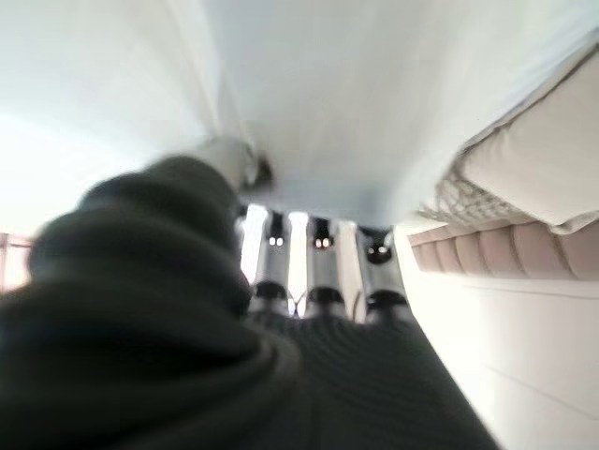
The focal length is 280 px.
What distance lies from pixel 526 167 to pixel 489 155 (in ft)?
0.263

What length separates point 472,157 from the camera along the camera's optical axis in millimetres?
718

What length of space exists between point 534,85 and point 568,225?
54.8 cm

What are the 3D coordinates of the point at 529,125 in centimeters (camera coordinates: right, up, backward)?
(50.3, 20.1, -54.5)

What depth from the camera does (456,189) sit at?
0.826 meters

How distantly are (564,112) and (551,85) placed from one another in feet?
0.180

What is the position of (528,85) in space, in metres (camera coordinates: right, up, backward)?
(0.434, 0.242, -0.470)

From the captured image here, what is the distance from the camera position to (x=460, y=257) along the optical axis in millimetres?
1339

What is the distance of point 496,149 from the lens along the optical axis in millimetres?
641

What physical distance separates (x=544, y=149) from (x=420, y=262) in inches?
51.59

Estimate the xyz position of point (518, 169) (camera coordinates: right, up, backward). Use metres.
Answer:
(0.557, 0.132, -0.632)

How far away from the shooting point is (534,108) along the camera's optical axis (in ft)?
1.695

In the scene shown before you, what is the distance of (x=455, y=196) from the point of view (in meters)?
0.844

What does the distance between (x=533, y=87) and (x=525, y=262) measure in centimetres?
76.9

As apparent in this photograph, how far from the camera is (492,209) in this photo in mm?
858

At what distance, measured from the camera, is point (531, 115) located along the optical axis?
0.530 meters

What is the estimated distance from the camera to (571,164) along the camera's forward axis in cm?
54.6
